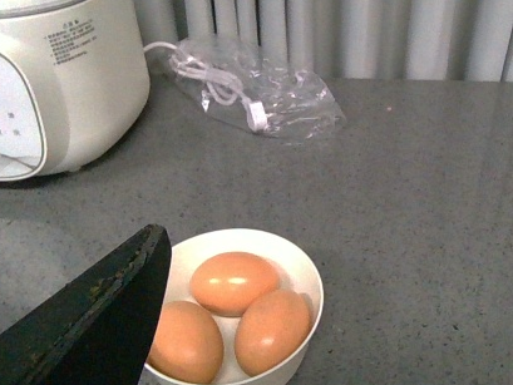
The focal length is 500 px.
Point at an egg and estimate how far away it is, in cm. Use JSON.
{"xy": [187, 351], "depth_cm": 28.0}
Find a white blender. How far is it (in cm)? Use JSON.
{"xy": [37, 79], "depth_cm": 40.4}
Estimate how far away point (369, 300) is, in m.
0.36
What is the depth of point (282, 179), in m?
0.49
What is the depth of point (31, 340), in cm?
6.7
